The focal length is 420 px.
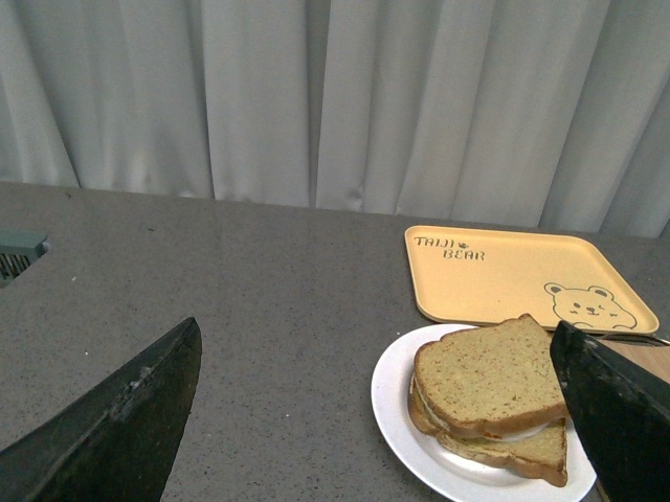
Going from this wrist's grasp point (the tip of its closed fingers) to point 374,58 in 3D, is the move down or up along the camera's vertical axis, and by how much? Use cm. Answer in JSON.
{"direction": "up", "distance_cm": 31.3}

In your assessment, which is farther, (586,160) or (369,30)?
(586,160)

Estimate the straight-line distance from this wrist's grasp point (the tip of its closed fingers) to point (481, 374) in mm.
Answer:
300

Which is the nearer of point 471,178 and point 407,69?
point 407,69

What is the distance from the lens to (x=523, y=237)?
700mm

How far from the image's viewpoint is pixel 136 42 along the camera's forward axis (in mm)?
611

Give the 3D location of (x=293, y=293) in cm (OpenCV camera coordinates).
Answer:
(-5.4, 4.8, 55.3)

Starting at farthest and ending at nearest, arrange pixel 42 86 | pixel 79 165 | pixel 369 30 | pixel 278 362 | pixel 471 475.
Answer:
pixel 79 165 → pixel 42 86 → pixel 369 30 → pixel 278 362 → pixel 471 475

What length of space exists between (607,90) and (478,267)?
332 mm

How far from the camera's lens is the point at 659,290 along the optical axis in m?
0.611

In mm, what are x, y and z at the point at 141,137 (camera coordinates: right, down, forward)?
(-330, -205, 712)

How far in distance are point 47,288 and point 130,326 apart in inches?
5.87

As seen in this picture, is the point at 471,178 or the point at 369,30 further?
the point at 471,178

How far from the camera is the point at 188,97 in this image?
673mm

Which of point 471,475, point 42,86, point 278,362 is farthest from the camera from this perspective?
point 42,86

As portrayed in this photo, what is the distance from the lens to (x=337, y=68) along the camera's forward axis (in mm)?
614

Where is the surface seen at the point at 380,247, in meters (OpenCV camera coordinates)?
(0.073, -0.016, 0.664)

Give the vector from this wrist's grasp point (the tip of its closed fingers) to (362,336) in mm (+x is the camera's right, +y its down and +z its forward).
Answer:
(23, 74, 390)

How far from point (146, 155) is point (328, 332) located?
1.586 ft

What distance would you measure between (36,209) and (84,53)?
0.269 meters

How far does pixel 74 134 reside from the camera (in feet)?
2.402

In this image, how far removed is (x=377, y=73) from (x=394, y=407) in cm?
48.3

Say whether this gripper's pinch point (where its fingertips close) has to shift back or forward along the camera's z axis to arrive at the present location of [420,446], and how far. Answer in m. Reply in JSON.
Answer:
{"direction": "forward", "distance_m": 0.254}

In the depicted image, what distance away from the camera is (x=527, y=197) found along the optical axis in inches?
28.19

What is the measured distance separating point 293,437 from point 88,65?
0.653 meters

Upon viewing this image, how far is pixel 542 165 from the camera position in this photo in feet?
2.232

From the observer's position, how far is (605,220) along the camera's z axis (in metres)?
0.743
